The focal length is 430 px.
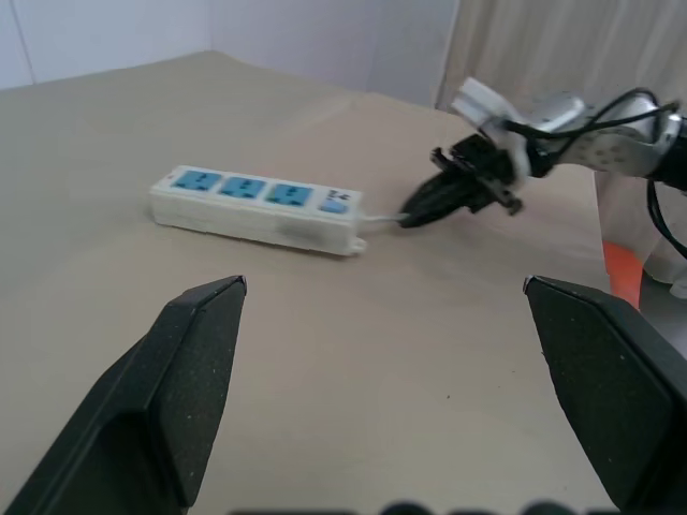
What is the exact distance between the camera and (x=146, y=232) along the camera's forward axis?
1.103ft

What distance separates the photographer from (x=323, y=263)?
1.099ft

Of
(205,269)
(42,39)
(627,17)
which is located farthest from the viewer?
(627,17)

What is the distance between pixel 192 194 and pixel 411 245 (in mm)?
187

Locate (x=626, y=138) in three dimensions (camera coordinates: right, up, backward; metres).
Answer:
(0.233, 0.099, -0.345)

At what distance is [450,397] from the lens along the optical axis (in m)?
0.25

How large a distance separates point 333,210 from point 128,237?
0.16 meters

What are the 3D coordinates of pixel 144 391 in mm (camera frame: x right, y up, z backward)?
(-28, -19, -59)

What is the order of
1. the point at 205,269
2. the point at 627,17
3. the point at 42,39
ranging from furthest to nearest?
the point at 627,17 → the point at 42,39 → the point at 205,269

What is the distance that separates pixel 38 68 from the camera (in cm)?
60.5

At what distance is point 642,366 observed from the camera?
0.207ft

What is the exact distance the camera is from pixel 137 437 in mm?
59

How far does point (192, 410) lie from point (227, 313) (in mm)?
24

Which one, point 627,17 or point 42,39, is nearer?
point 42,39

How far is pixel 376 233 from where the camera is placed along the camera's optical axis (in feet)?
1.25

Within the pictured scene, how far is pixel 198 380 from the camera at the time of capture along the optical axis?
0.07 m

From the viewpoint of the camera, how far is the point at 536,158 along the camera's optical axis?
0.35 metres

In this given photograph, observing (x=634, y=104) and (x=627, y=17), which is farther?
(x=627, y=17)

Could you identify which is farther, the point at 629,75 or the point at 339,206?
the point at 629,75

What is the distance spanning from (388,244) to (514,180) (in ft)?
0.38

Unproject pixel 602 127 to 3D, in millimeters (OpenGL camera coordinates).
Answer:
(210, 108, -341)

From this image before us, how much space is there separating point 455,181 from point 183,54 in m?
0.70
